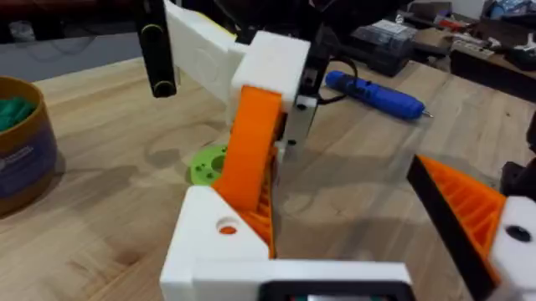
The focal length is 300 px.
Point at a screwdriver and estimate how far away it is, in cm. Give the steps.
Position in the image: (389, 100)
Endpoints: (375, 107), (382, 87)
Size in the image = sqrt((382 - 375)^2 + (107 - 87)^2) = 21 px
Physical size ≈ 4.1 cm
Distance from the camera = focal length * physical size / size in the image = 300 * 4.1 / 21 = 58.6 cm
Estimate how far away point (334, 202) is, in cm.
39.6
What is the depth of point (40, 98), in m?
0.31
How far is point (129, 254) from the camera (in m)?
0.30
